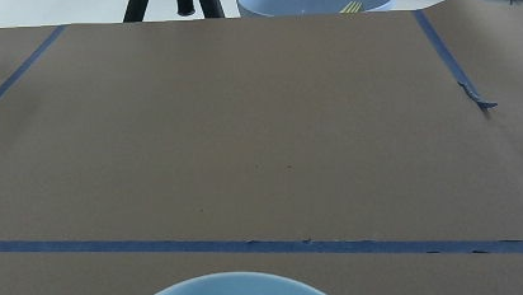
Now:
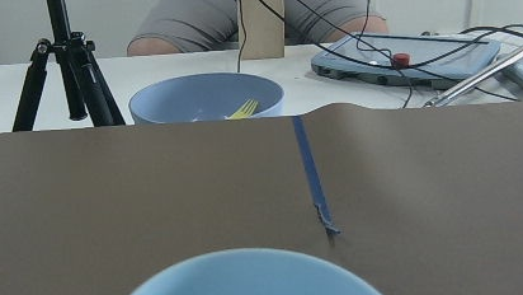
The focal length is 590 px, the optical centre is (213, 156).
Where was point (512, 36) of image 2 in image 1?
out of view
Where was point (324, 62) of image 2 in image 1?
out of view
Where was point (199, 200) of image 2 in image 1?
[339, 79]
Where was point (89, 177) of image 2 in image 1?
[221, 59]
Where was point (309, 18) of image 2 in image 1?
out of view
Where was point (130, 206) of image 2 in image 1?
[270, 83]
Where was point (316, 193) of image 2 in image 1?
[457, 75]
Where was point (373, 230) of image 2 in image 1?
out of view
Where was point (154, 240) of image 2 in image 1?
[304, 111]
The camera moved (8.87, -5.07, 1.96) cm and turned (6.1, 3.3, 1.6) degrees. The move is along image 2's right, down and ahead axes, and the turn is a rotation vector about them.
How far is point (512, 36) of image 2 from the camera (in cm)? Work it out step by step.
Match in image 1: out of view, so can't triangulate
Estimated depth ≈ 118.7 cm
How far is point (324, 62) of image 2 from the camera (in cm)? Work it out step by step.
Match in image 1: out of view, so can't triangulate
Estimated depth ≈ 108.6 cm
